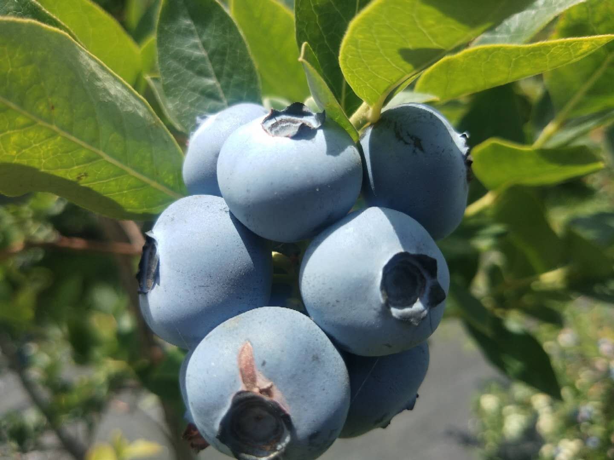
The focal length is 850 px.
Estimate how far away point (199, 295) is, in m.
0.090
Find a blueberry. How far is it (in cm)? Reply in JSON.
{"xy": [200, 270], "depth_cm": 9.0}
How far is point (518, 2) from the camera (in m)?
0.078
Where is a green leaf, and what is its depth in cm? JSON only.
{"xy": [530, 164], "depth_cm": 11.9}
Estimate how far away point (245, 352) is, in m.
0.086
